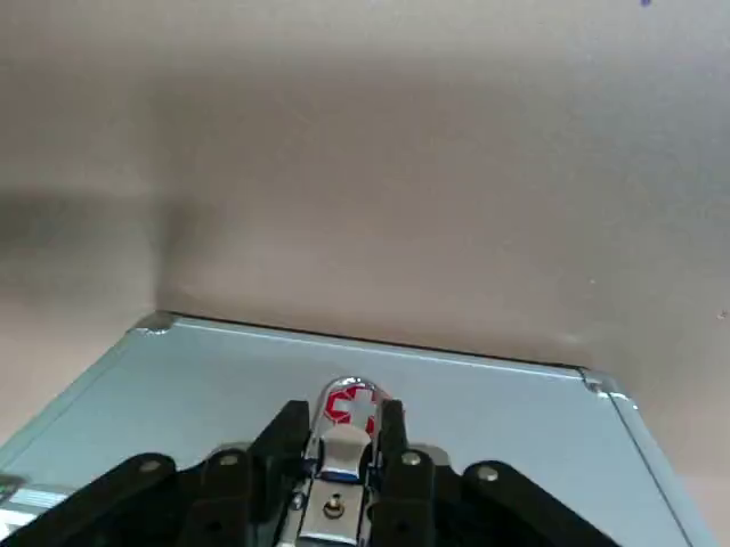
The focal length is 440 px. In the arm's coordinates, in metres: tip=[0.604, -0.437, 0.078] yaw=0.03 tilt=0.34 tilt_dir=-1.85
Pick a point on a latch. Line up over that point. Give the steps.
Latch: at (349, 411)
Going straight down, the gripper lands at: (343, 423)
Offset right in the image: about 0.000 m
Offset up in the image: about -0.008 m (as if seen from straight overhead; perspective puts the point's pixel above the landing spot)
Image right, in the arm's axes = (cos(yaw), sin(yaw)) = (cos(0.03), sin(0.03)) = (1.000, 0.030)
Image up, in the arm's axes = (-sin(yaw), cos(yaw)) = (-0.030, 1.000)
Move = offset right * image right + offset up * image up = 0.000 * (1.000, 0.030) + (-0.008) * (-0.030, 1.000) = (0.000, -0.008) m
Goal = tip + move = (0.604, -0.437) + (0.000, -0.008) = (0.604, -0.445) m
Distance to move = sqrt(0.000^2 + (-0.008)^2) = 0.008 m
Lined up already (within 0.02 m)? 0.008 < 0.02, so yes
